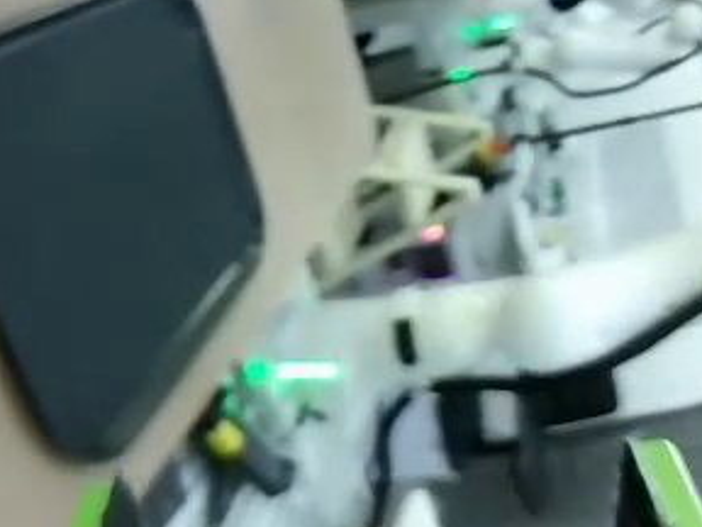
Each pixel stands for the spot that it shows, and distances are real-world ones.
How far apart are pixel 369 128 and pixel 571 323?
36.5 cm

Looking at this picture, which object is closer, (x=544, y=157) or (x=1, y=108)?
(x=1, y=108)

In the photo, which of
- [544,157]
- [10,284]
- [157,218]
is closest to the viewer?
[10,284]

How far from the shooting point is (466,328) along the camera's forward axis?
102.4 cm

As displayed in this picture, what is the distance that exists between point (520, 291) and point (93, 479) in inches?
22.81

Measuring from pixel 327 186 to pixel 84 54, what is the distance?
0.42m

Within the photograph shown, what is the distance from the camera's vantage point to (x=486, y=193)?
8.661 feet

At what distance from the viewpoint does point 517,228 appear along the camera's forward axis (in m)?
2.59

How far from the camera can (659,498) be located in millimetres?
113

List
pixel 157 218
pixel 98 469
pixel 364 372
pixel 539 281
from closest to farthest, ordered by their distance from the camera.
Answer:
pixel 98 469 → pixel 157 218 → pixel 539 281 → pixel 364 372

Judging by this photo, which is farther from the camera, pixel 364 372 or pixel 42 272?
pixel 364 372

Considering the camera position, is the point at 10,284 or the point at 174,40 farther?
the point at 174,40

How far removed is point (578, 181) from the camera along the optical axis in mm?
2677

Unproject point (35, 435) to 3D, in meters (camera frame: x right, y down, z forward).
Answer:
(-0.177, 0.101, 0.480)

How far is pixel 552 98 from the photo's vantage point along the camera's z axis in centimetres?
299.1

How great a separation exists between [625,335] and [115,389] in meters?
0.59

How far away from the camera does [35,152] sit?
0.50 metres

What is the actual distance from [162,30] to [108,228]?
0.18 meters

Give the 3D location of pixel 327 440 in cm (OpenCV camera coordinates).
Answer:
(-2.8, 22.6, 112.5)

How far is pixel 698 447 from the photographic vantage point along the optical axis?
4.08m

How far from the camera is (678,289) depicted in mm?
929

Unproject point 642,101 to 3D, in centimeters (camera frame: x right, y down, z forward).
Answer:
(97.3, -52.0, 282.2)

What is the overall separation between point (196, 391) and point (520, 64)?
1919 mm
